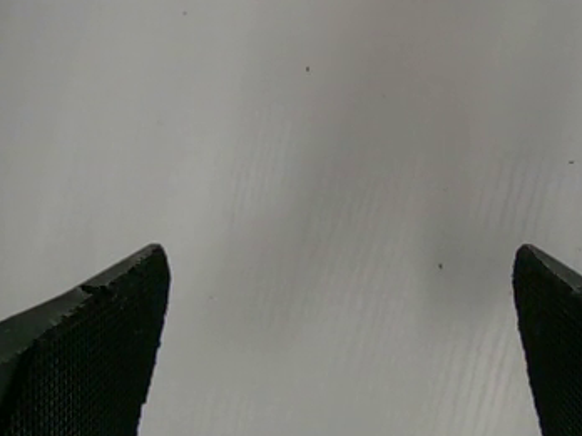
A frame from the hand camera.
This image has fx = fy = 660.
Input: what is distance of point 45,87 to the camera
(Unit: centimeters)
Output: 38.2 centimeters
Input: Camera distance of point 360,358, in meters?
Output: 0.296 meters
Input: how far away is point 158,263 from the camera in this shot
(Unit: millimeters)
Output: 145 millimeters
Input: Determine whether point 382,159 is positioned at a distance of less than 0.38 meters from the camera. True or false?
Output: true
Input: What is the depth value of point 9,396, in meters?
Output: 0.084 meters
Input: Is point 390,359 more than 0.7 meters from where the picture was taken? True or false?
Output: false
